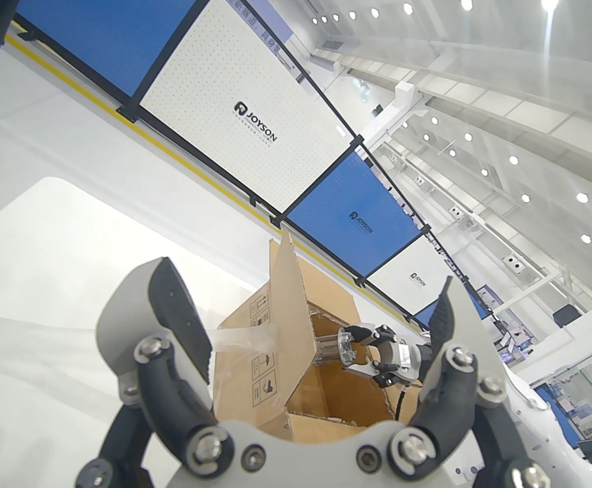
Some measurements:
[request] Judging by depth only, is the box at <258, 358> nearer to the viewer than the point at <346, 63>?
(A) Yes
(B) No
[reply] A
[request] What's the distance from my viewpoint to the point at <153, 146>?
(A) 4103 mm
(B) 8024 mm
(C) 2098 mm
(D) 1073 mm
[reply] C
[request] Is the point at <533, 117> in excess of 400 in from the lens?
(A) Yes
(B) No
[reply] B
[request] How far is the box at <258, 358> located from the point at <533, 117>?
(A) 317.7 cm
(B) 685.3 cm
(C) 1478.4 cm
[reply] B
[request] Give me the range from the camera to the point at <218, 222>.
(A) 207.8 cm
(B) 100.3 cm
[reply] A
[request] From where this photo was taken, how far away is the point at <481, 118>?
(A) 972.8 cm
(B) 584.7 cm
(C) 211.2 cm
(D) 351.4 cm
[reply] B
